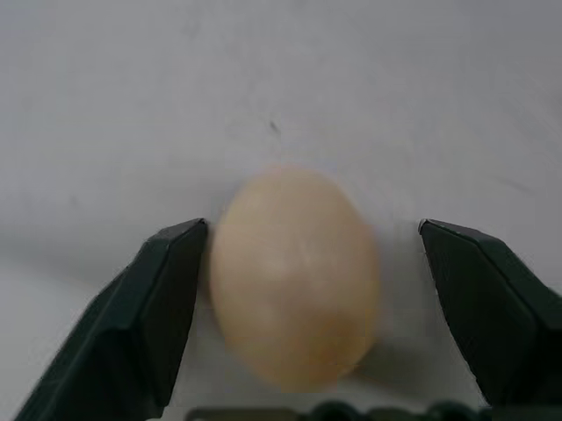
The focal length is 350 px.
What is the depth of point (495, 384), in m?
0.068
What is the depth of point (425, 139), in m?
0.115
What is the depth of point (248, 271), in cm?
7.8
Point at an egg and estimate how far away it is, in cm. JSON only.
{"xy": [293, 267], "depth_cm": 7.5}
